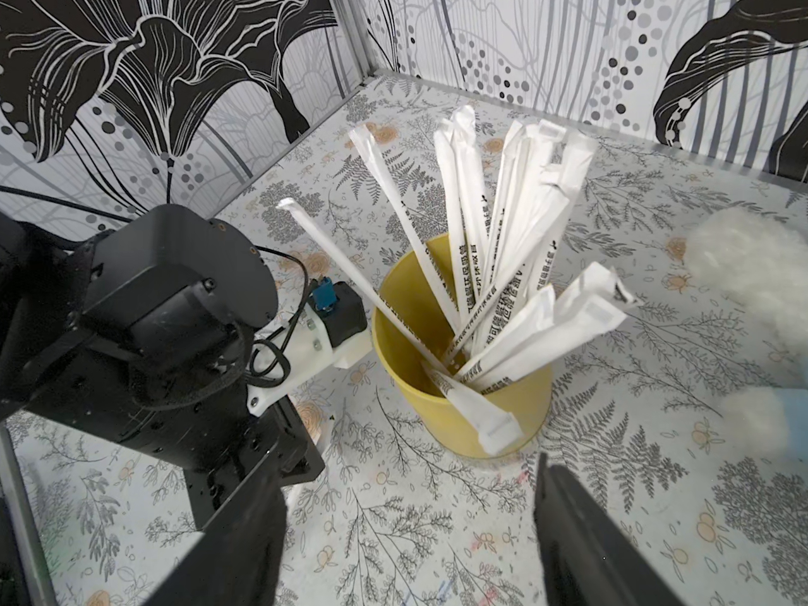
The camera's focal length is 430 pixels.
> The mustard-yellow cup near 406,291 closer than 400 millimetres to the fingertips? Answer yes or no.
Yes.
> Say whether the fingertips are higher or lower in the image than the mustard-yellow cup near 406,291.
Lower.
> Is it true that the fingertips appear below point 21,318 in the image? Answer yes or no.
Yes.
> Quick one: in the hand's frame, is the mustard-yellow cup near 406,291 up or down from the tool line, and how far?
79 millimetres down.
